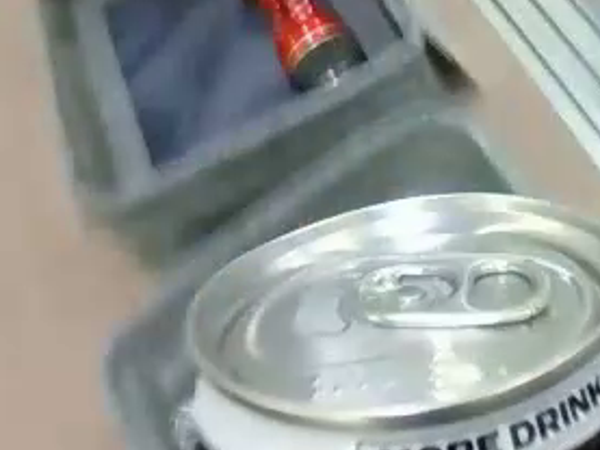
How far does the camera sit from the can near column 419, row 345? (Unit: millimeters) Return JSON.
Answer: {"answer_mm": 106}
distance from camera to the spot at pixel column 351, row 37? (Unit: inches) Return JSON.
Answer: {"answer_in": 19.1}
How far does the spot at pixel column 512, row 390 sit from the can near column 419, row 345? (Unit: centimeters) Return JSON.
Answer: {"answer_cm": 1.6}
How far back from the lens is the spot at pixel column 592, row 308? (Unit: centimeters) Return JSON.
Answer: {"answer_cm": 10.5}
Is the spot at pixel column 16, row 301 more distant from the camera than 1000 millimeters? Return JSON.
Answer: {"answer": false}
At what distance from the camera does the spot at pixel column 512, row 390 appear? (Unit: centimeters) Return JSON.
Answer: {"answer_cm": 9.4}
